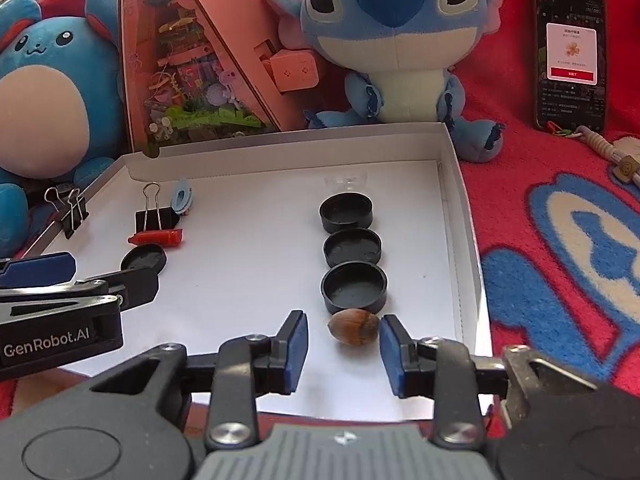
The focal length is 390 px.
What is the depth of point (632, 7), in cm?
28.1
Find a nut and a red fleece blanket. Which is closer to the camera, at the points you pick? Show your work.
Nut: pixel (355, 326), depth ≈ 17.5 cm
Red fleece blanket: pixel (589, 217), depth ≈ 22.5 cm
Compare the depths: 17.5 < 22.5
Answer: nut
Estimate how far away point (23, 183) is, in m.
0.333
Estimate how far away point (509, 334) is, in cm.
17.4
